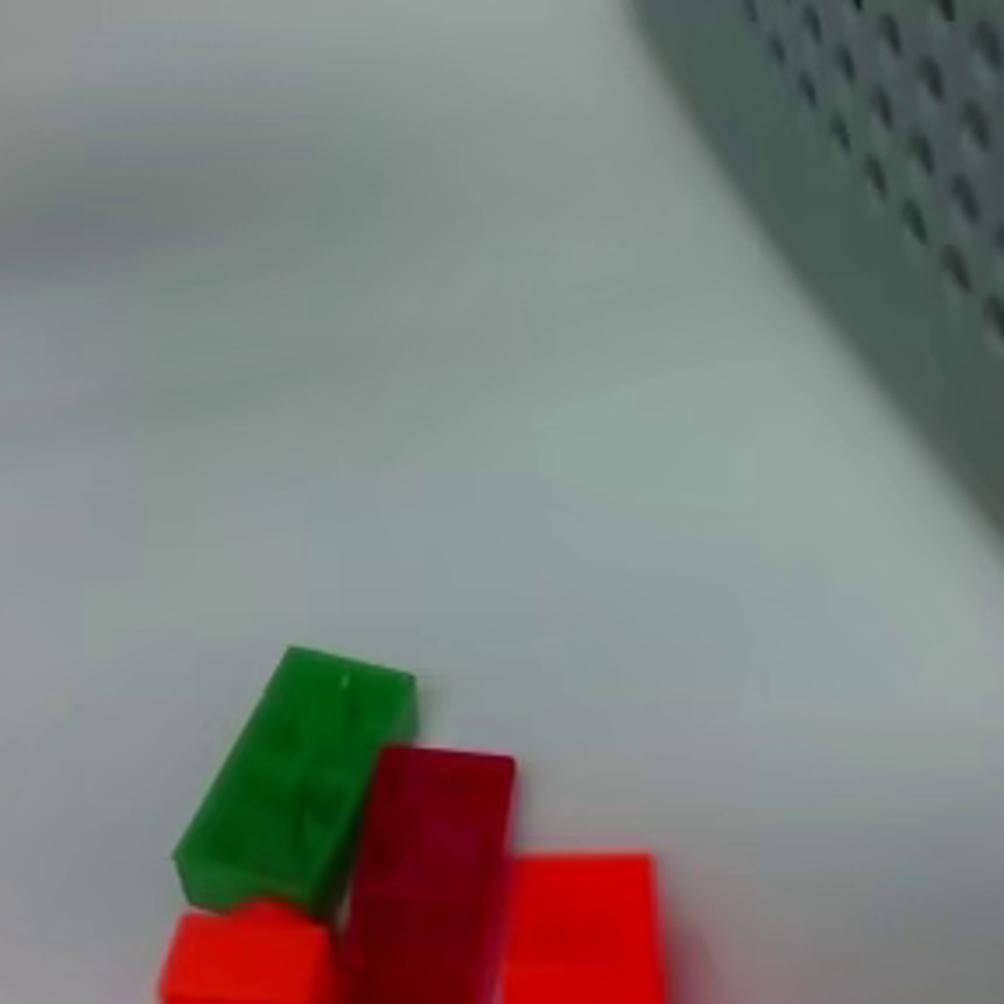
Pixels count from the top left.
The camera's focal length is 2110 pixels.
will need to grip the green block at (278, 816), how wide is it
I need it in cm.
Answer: 1.7 centimeters
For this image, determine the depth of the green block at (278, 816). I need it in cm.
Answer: 23.4 centimeters
